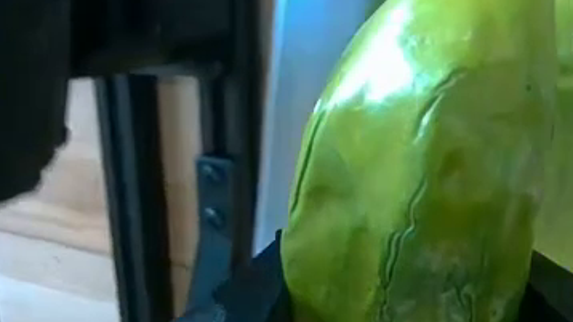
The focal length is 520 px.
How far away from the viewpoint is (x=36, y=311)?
1.172 feet

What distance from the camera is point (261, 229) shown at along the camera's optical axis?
25.5cm

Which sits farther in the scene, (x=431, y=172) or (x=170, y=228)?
(x=170, y=228)

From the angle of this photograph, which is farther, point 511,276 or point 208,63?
point 208,63

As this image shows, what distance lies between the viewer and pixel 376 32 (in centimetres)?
6.8

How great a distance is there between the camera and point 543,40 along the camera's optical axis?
65 millimetres

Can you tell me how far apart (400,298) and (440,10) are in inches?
1.50

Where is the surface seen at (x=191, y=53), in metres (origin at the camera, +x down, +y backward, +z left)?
(-0.042, -0.210, 0.037)

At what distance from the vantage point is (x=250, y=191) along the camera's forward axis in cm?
24.2

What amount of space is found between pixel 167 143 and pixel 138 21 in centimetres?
11.0

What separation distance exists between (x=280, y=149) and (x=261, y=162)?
11mm

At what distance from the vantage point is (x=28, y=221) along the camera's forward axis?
332mm

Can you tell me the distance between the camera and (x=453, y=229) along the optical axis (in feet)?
0.214

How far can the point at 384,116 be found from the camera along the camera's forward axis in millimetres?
65

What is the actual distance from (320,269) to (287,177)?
17.0 cm

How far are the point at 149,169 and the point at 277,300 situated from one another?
0.205 metres

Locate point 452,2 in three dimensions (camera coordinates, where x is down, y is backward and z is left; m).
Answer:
(-0.020, -0.064, -0.021)

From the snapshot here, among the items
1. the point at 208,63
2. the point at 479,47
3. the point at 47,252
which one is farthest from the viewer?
the point at 47,252

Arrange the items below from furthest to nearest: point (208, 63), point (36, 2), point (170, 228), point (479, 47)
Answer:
point (170, 228) > point (208, 63) > point (36, 2) > point (479, 47)

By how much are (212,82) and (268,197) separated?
6.1 centimetres

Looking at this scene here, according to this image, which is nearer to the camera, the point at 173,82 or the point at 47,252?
the point at 173,82

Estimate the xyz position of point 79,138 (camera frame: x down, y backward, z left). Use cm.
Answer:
(-1.2, -29.2, 11.0)

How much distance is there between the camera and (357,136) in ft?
0.222
